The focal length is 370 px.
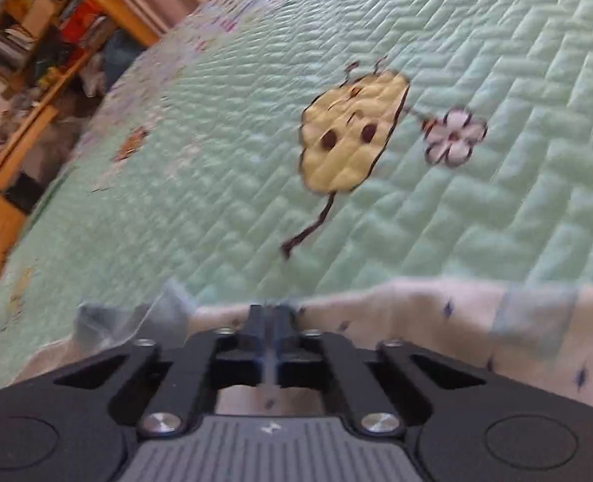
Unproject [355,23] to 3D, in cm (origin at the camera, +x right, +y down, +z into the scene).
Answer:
(5.2, -18.0, 26.8)

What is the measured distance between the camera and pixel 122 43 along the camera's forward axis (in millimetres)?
1672

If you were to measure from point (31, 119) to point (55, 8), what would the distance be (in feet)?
2.29

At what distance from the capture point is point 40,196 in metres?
1.46

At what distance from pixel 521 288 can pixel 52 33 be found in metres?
2.38

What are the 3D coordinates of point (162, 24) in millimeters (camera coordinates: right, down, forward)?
(-737, -1207, 1719)

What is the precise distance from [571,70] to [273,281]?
6.74 inches

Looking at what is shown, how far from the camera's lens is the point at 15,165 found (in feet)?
4.18

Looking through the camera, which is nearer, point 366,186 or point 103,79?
point 366,186

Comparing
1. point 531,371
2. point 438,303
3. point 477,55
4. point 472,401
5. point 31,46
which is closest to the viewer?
point 472,401

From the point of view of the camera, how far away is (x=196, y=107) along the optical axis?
387 millimetres

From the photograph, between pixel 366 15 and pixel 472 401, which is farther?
pixel 366 15

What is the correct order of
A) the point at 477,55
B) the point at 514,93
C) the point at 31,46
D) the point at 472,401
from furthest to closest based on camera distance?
the point at 31,46, the point at 477,55, the point at 514,93, the point at 472,401

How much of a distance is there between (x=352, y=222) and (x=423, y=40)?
0.451ft

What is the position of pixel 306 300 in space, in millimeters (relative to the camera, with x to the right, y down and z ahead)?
(4, 23, 145)

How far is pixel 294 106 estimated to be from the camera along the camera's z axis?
245 mm

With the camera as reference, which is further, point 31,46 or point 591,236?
point 31,46

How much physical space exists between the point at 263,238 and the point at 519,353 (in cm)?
13.1

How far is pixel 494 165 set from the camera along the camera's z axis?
0.417 feet

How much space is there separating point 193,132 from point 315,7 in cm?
19.8

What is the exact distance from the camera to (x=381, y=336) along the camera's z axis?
12.0cm

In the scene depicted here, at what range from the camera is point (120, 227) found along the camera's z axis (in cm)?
32.4

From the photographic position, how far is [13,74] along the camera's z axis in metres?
1.68
